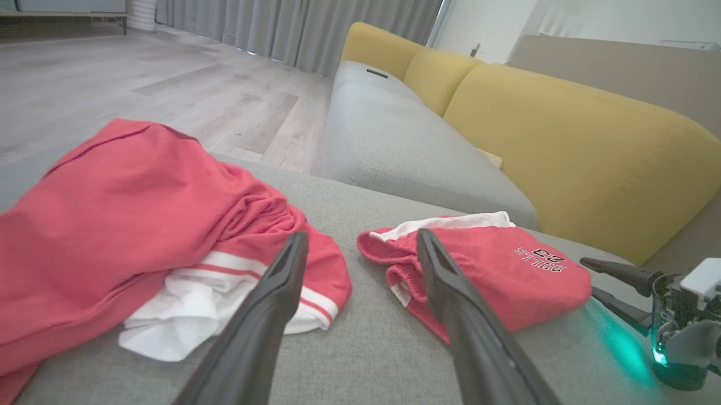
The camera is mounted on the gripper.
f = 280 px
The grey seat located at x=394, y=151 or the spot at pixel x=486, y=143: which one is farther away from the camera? spot at pixel x=486, y=143
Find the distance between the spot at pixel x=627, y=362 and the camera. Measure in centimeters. 26.7
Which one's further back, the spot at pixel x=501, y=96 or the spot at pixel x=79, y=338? spot at pixel x=501, y=96
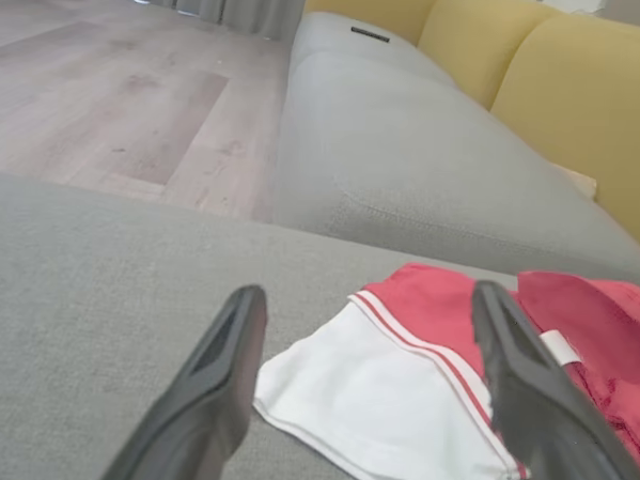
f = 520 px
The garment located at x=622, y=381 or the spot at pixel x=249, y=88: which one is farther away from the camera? spot at pixel x=249, y=88
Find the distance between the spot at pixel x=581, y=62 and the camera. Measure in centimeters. 120.9
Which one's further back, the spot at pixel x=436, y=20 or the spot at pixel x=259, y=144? spot at pixel x=436, y=20
